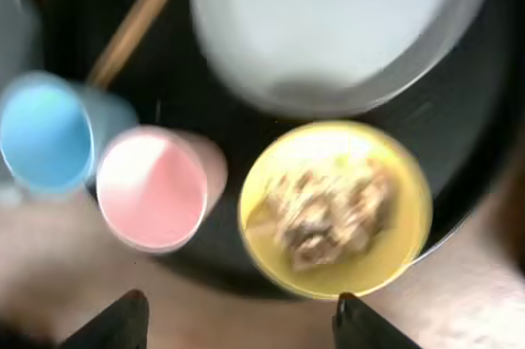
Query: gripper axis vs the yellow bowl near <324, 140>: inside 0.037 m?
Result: No.
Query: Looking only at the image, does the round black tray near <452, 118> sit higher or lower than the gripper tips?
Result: Higher.
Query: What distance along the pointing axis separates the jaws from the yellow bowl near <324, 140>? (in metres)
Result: 0.177
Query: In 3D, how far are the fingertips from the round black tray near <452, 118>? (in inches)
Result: 9.2
